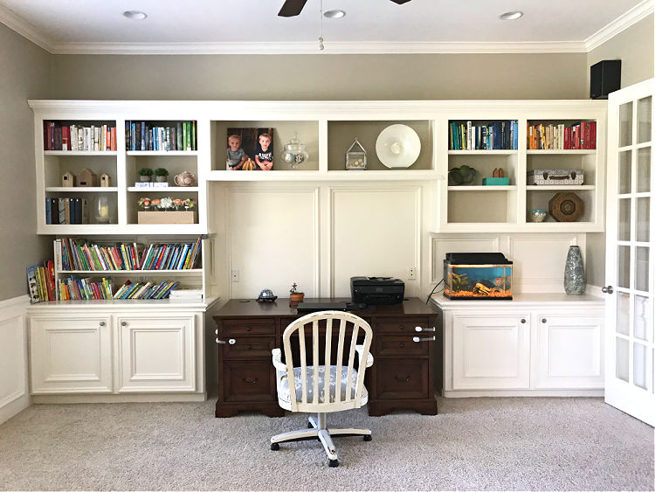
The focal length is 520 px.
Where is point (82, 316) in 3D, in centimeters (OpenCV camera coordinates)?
(-181, 52, 381)

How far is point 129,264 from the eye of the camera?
4.00 m

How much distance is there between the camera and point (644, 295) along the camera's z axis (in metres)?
3.39

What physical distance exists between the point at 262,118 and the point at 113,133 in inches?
44.8

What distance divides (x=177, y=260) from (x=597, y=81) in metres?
3.48

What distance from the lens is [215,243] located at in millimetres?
4254

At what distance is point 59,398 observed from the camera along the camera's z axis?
387 centimetres

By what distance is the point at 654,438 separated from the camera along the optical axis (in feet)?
10.3

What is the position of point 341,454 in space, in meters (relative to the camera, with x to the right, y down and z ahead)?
(0.08, 1.21, 2.99)

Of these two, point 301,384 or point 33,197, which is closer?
point 301,384

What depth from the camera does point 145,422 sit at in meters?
3.51

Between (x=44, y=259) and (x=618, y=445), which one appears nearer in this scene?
(x=618, y=445)

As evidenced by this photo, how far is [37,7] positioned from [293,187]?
2143 millimetres

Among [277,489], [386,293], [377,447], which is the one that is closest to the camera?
[277,489]

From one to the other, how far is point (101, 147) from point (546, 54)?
143 inches

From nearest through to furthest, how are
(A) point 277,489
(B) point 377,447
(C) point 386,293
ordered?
(A) point 277,489, (B) point 377,447, (C) point 386,293

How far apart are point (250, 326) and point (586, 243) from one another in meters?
2.83

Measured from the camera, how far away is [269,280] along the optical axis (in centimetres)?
430

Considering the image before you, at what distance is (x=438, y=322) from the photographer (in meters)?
4.10

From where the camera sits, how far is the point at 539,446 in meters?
3.07

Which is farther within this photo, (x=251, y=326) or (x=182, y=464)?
(x=251, y=326)

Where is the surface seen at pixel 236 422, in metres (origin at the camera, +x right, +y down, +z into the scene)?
(-0.62, 1.19, 3.49)

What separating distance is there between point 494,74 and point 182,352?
3.32 metres
